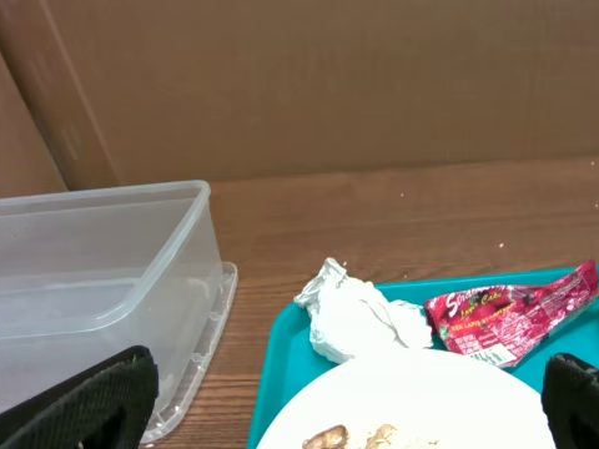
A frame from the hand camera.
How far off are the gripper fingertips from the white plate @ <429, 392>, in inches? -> 7.2 inches
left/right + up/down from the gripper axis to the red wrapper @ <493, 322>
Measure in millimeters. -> right 106 millimeters, down 126 millimeters
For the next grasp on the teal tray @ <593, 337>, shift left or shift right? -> right
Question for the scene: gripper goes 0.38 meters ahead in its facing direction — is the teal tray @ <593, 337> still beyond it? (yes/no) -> no
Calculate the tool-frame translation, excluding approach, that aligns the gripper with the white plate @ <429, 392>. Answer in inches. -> right 2.0 inches, down 5.3 inches
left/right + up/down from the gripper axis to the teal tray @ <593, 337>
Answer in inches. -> right 7.1 inches, down 5.3 inches
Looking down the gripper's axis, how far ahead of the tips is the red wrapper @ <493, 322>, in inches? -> 6.7 inches
